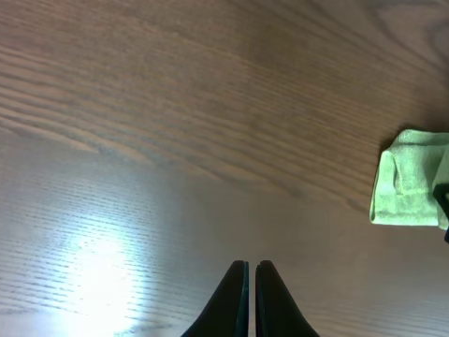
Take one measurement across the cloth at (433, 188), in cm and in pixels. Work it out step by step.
True size ≈ 12.5 cm
Edges: (431, 225), (438, 133)
Size in the image = √((438 − 431)² + (225 − 133)²) = 92 px
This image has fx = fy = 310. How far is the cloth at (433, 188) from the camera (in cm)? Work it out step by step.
Distance = focal length × true size ÷ size in the image = 310 × 12.5 ÷ 92 = 42.1 cm
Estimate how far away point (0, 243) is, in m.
0.31
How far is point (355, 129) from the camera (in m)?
0.38
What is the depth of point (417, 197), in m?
0.41
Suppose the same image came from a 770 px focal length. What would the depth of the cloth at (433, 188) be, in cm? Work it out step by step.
Distance = focal length × true size ÷ size in the image = 770 × 12.5 ÷ 92 = 104.6 cm
